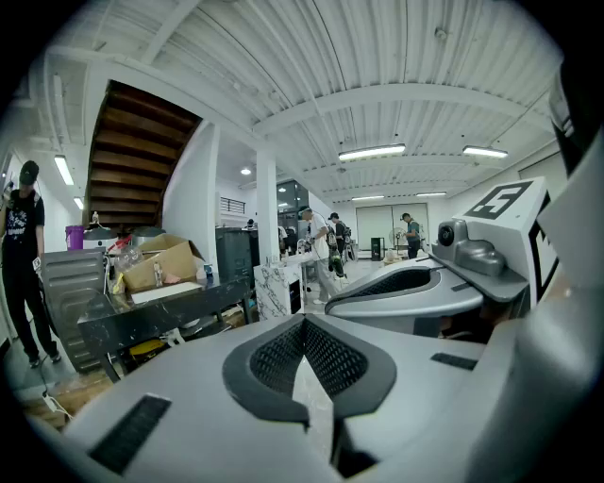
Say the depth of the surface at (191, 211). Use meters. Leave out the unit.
1.544
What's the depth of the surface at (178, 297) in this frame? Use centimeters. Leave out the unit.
54.9
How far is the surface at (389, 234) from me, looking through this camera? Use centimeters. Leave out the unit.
429.4
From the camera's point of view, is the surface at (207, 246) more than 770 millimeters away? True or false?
true
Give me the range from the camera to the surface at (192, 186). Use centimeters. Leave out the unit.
153.9
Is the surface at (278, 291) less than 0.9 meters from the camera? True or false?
false
